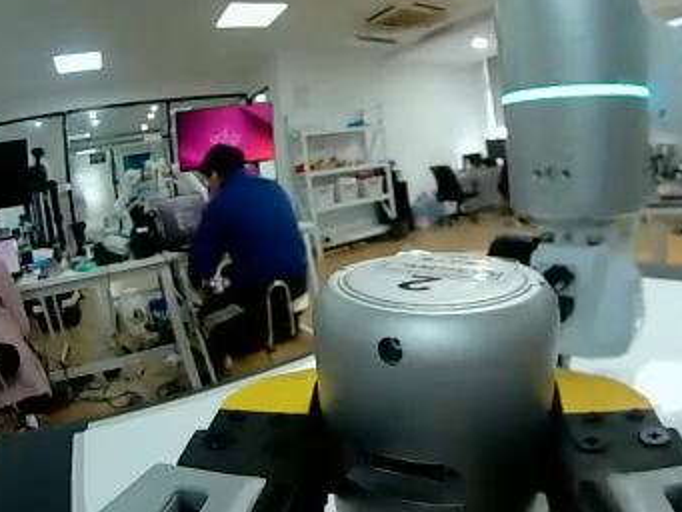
Measured from the camera, the farther of the point at 277,51 and the point at 541,131 is the point at 277,51.
The real-world distance between the point at 277,51 and the point at 325,57 is approximately 64 centimeters.
The distance from the camera to the point at 431,103 is 563 centimeters.
Of the point at 593,47 and the point at 325,57, the shallower in depth is the point at 593,47.
The distance of the point at 269,333 from the point at 593,47 is about 183 centimeters.
Relative to the camera, the point at 127,299 sits at a depth of 326 centimeters.
The distance of the point at 541,131 from the point at 127,299 is about 364 centimeters.
